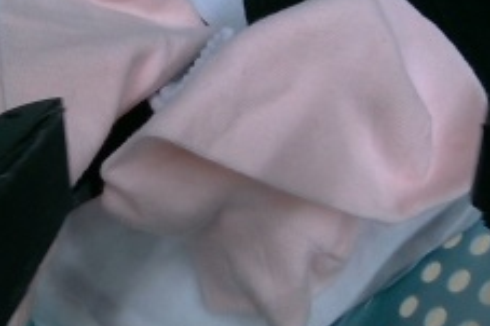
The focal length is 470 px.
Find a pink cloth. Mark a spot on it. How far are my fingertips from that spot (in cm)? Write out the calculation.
Where the fingertips would meet: at (268, 128), depth ≈ 11.4 cm
Pink cloth: at (335, 141), depth ≈ 13.7 cm
Forward = object depth − fingertip depth = 13.7 − 11.4 = 2.3 cm
Right of the fingertips ≈ 2.2 cm
Down from the fingertips ≈ 0.5 cm
Straight-line distance = √(forward² + right² + down²) = √(2.3² + 2.2² + 0.5²) = 3.2 cm
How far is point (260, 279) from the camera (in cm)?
14.7
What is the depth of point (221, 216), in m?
0.143
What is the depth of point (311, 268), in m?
0.150
